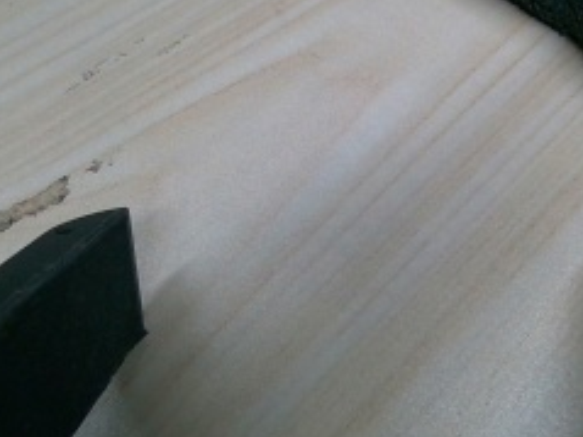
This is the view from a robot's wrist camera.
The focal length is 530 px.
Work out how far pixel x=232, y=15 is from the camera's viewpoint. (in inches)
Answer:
The camera is 5.2in from pixel x=232, y=15.
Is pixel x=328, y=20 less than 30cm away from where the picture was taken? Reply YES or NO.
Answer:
YES
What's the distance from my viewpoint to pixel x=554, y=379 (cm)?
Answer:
Roughly 8.9cm from the viewpoint.
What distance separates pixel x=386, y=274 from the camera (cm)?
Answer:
Roughly 10.0cm.
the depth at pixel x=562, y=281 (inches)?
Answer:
Its depth is about 3.8in.
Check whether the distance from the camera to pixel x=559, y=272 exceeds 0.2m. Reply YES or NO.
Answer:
NO
